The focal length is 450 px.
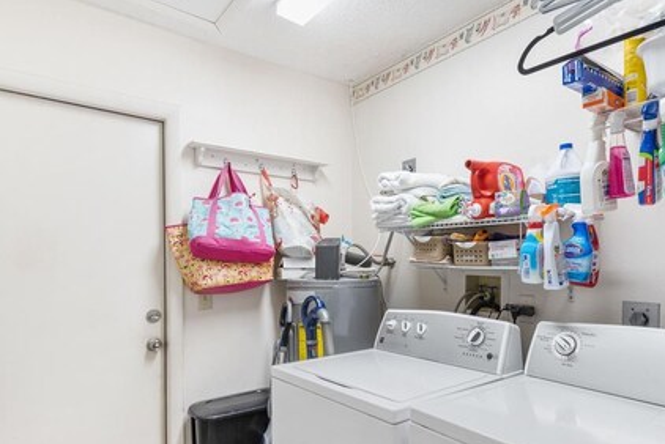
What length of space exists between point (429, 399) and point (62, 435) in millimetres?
1737

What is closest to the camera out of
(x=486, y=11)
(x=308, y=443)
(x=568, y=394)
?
(x=568, y=394)

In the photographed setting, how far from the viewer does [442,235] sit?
6.12 feet

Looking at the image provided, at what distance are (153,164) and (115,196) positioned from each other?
235mm

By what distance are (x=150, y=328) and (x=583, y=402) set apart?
1.93 m

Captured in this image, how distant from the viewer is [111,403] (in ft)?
6.97

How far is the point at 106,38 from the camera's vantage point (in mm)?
2198

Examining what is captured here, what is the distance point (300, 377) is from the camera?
1455 millimetres

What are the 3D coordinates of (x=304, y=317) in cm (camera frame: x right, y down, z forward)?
(-13, 47, 217)

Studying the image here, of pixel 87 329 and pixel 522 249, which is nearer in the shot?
pixel 522 249

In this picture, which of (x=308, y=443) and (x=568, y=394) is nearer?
(x=568, y=394)

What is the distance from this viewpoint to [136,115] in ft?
7.42

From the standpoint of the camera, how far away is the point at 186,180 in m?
2.35

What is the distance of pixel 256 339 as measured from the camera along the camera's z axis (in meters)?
2.46

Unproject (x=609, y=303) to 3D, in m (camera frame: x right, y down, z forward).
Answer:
(0.98, 0.29, 1.47)

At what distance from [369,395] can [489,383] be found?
0.39 m

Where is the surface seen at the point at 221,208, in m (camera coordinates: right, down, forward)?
(-0.51, -0.05, 2.16)

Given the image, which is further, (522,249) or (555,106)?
(555,106)

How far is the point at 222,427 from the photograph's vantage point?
2.14 meters

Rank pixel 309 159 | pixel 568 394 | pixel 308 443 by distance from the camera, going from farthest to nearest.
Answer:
1. pixel 309 159
2. pixel 308 443
3. pixel 568 394

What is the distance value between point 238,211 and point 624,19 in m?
1.67

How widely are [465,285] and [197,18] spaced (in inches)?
68.7

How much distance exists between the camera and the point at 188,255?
7.16ft
